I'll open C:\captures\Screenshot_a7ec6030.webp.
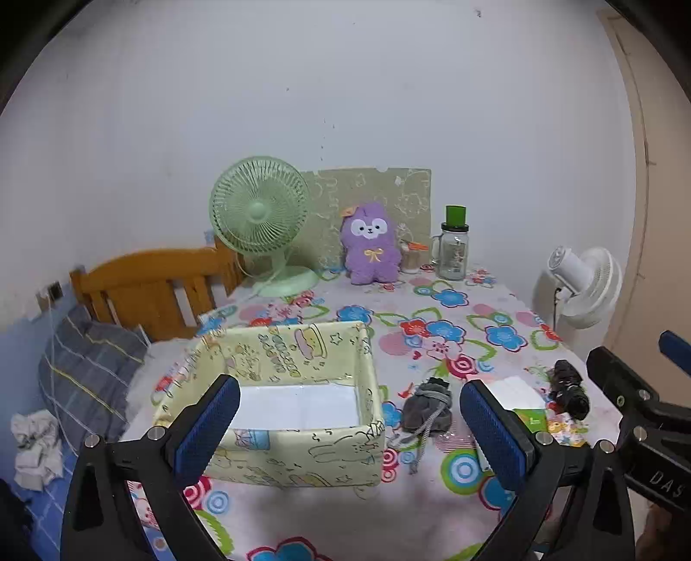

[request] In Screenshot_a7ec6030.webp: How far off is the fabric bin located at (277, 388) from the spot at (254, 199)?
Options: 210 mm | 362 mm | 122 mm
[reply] 362 mm
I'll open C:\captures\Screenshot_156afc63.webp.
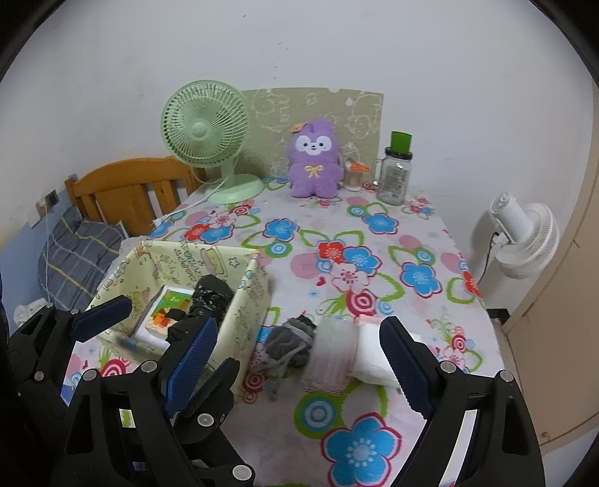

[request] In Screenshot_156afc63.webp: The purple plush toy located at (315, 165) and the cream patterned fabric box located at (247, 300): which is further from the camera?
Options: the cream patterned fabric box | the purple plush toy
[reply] the purple plush toy
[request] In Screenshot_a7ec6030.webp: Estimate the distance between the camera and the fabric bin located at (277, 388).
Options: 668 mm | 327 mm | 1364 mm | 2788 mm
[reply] 327 mm
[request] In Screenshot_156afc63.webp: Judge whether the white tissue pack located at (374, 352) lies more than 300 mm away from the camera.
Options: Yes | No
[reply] No
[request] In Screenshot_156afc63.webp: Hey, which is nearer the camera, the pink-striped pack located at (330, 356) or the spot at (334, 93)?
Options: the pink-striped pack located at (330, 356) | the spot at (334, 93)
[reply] the pink-striped pack located at (330, 356)
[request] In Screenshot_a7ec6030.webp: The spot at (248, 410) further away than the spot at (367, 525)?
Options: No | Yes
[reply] Yes
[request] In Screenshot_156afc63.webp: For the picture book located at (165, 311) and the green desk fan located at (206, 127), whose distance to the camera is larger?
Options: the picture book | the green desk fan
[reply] the green desk fan
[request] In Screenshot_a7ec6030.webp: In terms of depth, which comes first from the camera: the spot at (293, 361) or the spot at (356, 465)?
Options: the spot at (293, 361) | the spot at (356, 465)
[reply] the spot at (356, 465)
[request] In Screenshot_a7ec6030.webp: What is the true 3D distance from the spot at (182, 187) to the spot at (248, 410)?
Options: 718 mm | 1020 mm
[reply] 718 mm
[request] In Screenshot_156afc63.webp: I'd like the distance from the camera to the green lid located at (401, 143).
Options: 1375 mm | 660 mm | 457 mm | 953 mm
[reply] 457 mm
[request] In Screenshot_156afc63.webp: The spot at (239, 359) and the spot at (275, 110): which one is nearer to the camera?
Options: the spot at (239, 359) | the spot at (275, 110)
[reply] the spot at (239, 359)
